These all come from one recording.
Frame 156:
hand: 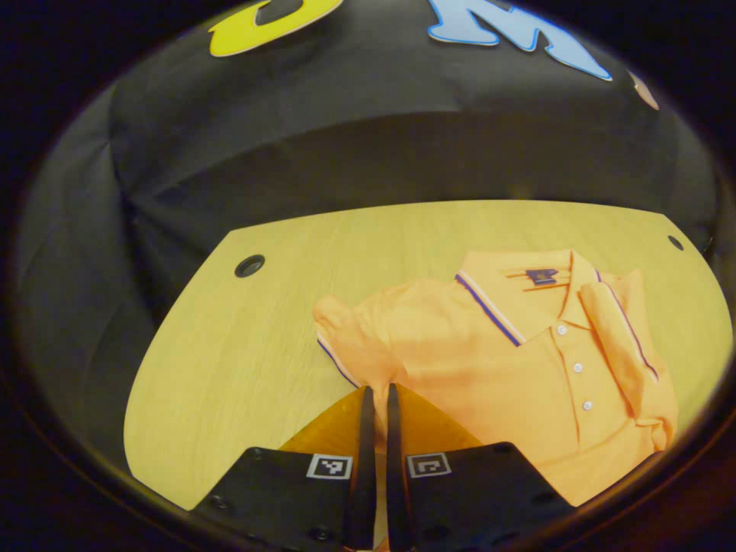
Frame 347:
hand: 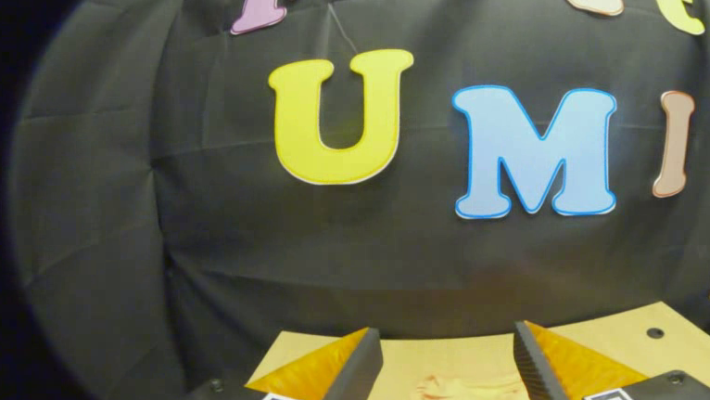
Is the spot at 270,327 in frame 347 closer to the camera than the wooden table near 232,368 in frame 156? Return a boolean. False
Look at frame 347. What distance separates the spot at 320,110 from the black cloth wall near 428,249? 25.4 centimetres
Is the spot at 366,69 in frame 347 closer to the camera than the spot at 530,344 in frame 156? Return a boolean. False
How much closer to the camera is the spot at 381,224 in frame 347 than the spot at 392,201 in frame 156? 7.8 centimetres
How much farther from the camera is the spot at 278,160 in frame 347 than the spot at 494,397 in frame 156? 23.2 centimetres
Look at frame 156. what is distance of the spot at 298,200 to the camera 48.0 centimetres
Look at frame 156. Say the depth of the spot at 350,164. 41.8 centimetres
